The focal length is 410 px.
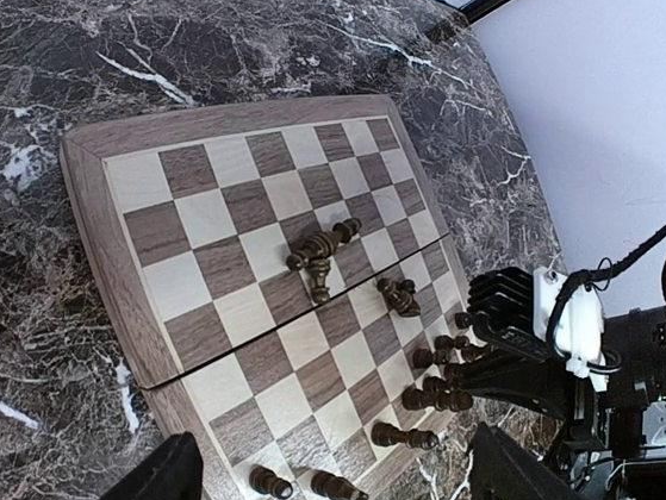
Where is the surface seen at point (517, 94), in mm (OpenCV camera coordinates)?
(356, -296, 694)

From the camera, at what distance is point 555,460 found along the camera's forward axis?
0.474 metres

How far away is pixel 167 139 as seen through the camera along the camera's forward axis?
218 mm

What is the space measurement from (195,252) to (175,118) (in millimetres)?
83

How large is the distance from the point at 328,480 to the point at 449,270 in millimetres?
212

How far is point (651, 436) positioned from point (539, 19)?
731 millimetres

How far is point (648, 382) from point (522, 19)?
0.721 meters

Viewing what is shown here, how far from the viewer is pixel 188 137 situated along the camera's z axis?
227 millimetres

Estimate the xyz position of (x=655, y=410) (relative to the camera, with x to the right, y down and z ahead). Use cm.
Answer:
(46.3, 23.3, 43.0)

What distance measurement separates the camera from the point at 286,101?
0.928ft

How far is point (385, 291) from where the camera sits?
292 mm

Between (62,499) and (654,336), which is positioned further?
(654,336)

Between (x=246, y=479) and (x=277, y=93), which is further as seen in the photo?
(x=277, y=93)

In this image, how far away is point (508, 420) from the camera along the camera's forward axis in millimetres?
419

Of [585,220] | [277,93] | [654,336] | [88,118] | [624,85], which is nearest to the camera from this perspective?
[654,336]

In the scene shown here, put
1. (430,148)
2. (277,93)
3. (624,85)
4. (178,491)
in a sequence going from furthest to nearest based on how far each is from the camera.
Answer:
(624,85) → (430,148) → (277,93) → (178,491)

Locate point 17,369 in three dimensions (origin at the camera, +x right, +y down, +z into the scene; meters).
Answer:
(-0.161, 0.062, 0.159)

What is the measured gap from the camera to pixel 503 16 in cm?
66.5

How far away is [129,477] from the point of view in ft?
0.223

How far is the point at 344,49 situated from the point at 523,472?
40.3cm

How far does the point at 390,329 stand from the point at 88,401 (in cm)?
20.6

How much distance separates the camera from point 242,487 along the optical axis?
7.72 inches

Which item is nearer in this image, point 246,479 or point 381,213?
point 246,479
